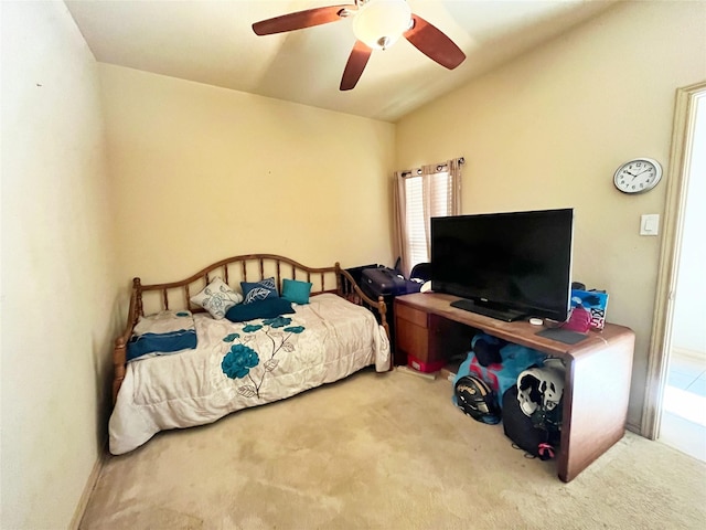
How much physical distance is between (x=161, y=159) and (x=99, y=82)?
64cm

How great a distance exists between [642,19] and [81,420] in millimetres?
3626

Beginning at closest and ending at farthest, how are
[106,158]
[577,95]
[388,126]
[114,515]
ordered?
[114,515] → [577,95] → [106,158] → [388,126]

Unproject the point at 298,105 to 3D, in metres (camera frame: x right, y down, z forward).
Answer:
(-0.56, -1.63, 3.05)

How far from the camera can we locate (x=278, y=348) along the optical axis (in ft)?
6.98

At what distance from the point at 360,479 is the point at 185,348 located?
1.30 meters

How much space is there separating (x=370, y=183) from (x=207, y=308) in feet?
7.30

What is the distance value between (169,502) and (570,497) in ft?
6.20

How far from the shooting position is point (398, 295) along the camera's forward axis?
281 cm

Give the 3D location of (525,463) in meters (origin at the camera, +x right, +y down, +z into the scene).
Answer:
(0.93, 1.06, 1.61)

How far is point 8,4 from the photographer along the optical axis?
1128 millimetres

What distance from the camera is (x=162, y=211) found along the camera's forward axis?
8.39 ft

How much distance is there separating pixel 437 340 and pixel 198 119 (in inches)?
111

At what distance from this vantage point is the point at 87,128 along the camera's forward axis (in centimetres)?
193

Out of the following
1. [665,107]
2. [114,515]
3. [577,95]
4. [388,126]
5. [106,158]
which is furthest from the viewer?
[388,126]

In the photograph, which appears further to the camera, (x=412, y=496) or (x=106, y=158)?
(x=106, y=158)

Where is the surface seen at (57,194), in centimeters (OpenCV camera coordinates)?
(-141, -33, 142)

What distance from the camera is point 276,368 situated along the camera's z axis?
211 cm

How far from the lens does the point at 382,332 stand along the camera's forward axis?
2.54 metres

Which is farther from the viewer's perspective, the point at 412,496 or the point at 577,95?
the point at 577,95

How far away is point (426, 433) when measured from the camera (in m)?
1.85

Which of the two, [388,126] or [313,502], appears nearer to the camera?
[313,502]

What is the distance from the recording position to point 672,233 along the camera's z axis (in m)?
1.61
